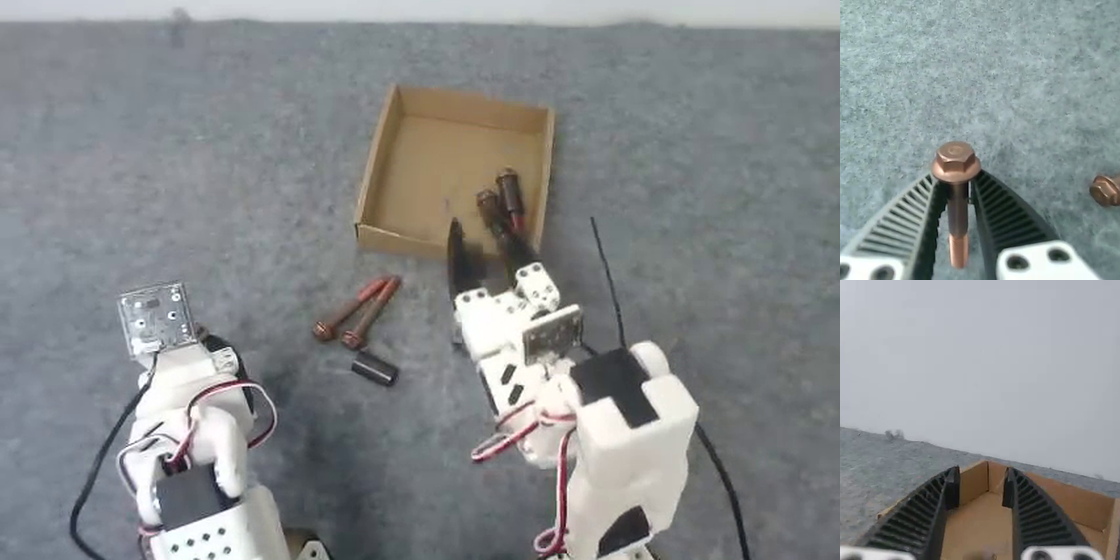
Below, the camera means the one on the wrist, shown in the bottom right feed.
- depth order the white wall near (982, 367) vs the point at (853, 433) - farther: the point at (853, 433)
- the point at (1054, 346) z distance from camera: 40.5 cm
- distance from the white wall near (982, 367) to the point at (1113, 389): 21.3 cm
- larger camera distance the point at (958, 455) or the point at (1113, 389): the point at (958, 455)
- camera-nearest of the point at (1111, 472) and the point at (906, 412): the point at (1111, 472)
